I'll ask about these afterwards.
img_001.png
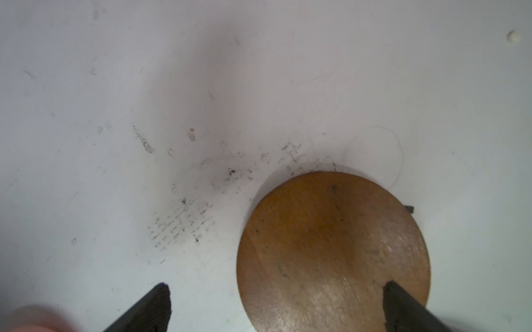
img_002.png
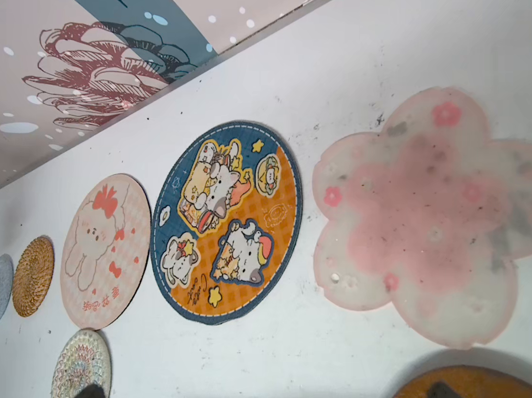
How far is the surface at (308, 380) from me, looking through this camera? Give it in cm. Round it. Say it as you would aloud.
twenty-two centimetres
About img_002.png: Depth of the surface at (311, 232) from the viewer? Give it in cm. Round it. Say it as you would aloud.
twenty-five centimetres
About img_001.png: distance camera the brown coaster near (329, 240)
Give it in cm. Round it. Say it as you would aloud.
twelve centimetres
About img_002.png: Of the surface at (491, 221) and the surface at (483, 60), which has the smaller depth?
the surface at (491, 221)
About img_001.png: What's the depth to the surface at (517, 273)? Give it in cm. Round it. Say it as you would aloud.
eleven centimetres
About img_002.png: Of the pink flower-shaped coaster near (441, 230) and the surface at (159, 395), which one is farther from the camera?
the surface at (159, 395)
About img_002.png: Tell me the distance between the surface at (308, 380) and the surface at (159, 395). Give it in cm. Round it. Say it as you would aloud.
fifteen centimetres
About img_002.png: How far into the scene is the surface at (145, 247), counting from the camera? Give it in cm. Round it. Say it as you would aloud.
thirty-five centimetres
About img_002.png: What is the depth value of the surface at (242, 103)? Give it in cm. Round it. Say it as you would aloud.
thirty-three centimetres
